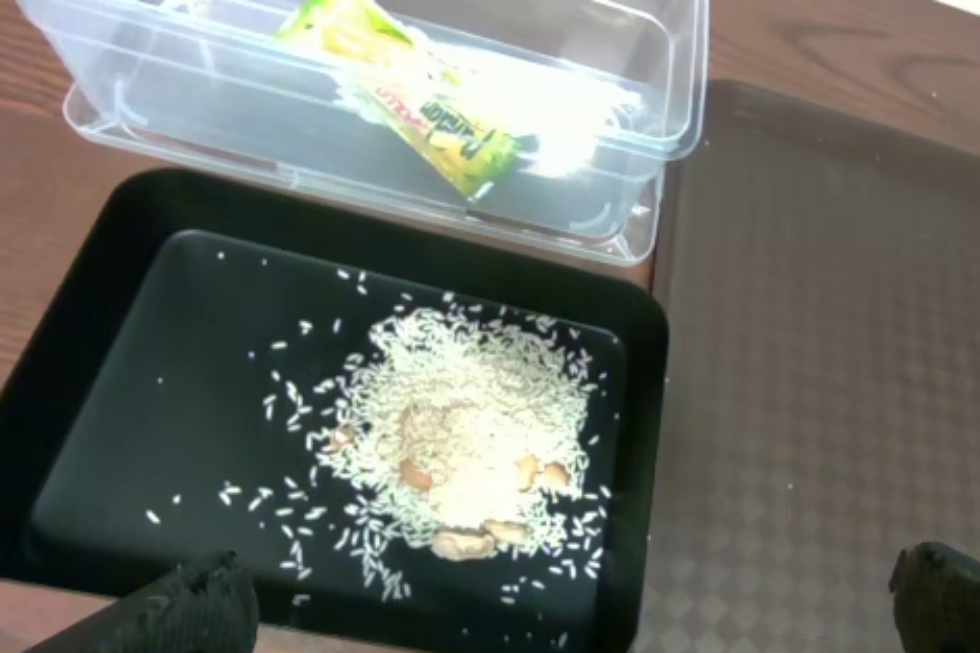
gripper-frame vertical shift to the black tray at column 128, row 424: Down 9 cm.
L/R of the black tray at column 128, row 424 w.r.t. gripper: Left.
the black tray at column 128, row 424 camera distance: 30 cm.
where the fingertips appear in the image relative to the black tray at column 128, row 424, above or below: Below.
